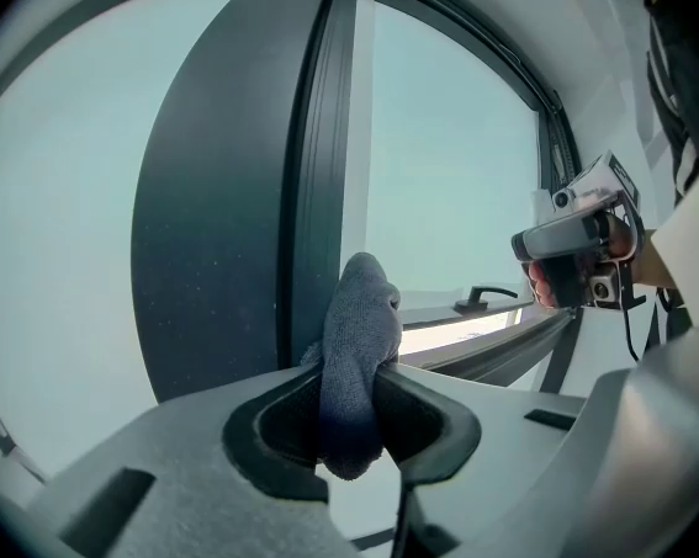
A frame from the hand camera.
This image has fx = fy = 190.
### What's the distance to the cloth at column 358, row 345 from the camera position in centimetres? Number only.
9.3

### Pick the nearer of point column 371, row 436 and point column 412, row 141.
point column 371, row 436

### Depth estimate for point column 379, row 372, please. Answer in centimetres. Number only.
8.9

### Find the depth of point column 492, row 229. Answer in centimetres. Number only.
40.3

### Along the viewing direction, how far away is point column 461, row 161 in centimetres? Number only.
33.2

